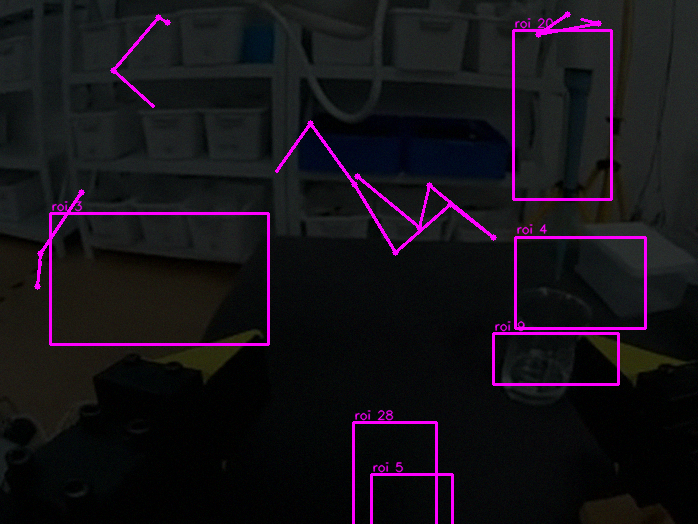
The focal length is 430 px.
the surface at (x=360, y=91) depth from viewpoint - 2.08 m.
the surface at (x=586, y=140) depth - 2.02 m.
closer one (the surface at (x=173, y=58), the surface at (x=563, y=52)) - The surface at (x=563, y=52).
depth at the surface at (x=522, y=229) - 1.66 m.
